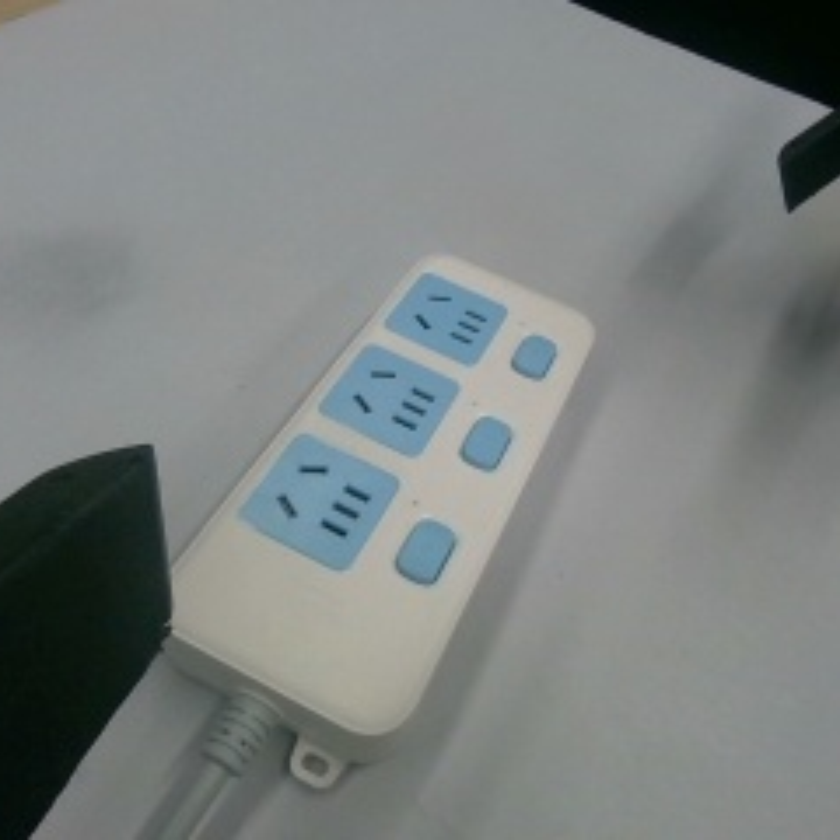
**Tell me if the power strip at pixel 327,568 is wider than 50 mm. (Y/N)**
Y.

